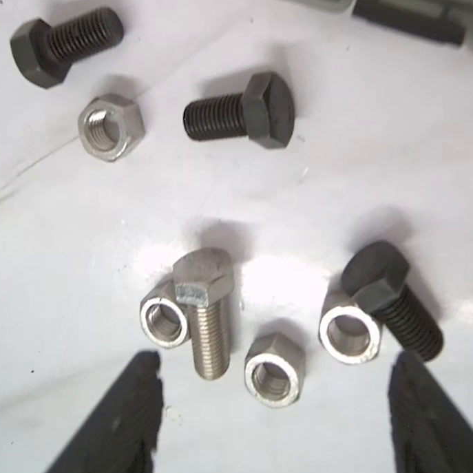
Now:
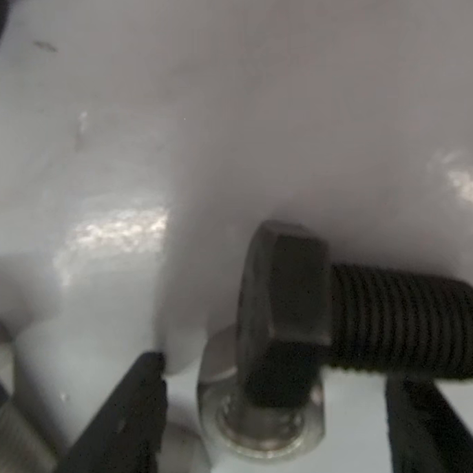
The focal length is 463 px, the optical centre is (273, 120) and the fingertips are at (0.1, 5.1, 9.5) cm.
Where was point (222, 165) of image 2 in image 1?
[359, 208]
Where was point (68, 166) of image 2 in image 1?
[291, 189]
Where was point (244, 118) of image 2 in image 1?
[374, 190]
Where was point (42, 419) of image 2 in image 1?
[229, 315]
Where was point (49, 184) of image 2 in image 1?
[278, 195]
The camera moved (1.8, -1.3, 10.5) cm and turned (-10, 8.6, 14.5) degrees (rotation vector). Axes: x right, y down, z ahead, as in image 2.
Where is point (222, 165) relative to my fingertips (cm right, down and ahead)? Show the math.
Match in image 1: (359, 208)
Lens distortion: small
Without the rotation = (359, 208) rotated by (10, -8.6, -14.5) degrees = (297, 111)
Parallax in x = 297 − 222 = 75 px
Pixels from centre = 297 − 273 = 24 px
Depth = (focal length × move right − pixels from centre × move ahead) / parallax = (463 × 1.8 − 24 × 10.5) / 75 = (833.4 − 252) / 75 = 581.4 / 75 = 7.8 cm
Right of the camera = (x − centre x) × depth / focal length = (222 − 273) × 7.8 / 463 = -0.9 cm
Down from the camera = (y − centre y) × depth / focal length = (165 − 120) × 7.8 / 463 = 0.8 cm
From the fingertips = (right, down, depth) − fingertips = (-0.9, 0.8, 7.8) − (0.1, 5.1, 9.5) = (-1.0, -4.3, -1.7) cm
Would closing now pinch that exact spot? no
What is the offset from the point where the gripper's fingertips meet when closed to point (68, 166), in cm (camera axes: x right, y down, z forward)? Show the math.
Match in image 1: (291, 189)
Lens distortion: small
Without the rotation = (291, 189) rotated by (10, -8.6, -14.5) degrees = (228, 111)
Parallax in x = 228 − 68 = 160 px
Pixels from centre = 228 − 273 = -45 px
Depth = (focal length × move right − pixels from centre × move ahead) / parallax = (463 × 1.8 − (-45) × 10.5) / 160 = (833.4 − (-472.5)) / 160 = 1305.9 / 160 = 8.2 cm
Right of the camera = (x − centre x) × depth / focal length = (68 − 273) × 8.2 / 463 = -3.6 cm
Down from the camera = (y − centre y) × depth / focal length = (166 − 120) × 8.2 / 463 = 0.8 cm
From the fingertips = (right, down, depth) − fingertips = (-3.6, 0.8, 8.2) − (0.1, 5.1, 9.5) = (-3.7, -4.3, -1.3) cm
Would closing now pinch that exact spot? no
